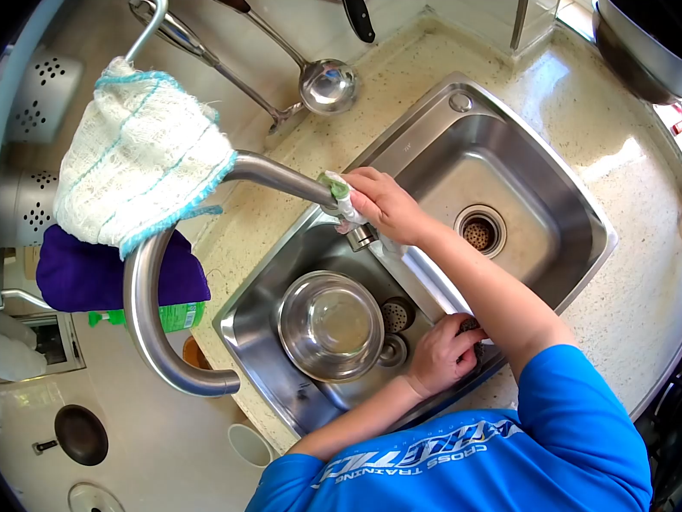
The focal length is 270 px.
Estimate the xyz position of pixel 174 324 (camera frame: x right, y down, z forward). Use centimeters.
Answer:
(-33.4, 13.4, 44.2)

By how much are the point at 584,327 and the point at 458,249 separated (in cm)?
26.8

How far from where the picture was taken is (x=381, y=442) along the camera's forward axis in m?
0.24

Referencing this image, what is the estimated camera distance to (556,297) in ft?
1.16

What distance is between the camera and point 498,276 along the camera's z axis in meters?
0.26

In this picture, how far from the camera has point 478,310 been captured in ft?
0.90

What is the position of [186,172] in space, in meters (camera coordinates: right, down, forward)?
(-0.081, -0.044, 0.117)

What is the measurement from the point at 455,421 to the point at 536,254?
0.36 metres

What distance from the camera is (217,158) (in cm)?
12.1

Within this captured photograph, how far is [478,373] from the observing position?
12.63 inches

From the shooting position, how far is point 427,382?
309mm

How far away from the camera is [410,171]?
48.3 centimetres

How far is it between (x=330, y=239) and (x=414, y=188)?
0.20 meters

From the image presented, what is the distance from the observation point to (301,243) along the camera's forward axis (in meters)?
0.56

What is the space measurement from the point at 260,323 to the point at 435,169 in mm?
502

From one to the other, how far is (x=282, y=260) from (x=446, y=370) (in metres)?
0.40

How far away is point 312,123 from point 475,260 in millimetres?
348

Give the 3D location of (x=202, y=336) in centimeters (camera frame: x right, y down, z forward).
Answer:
(-31.5, 17.8, 52.4)

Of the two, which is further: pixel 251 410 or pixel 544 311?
pixel 251 410
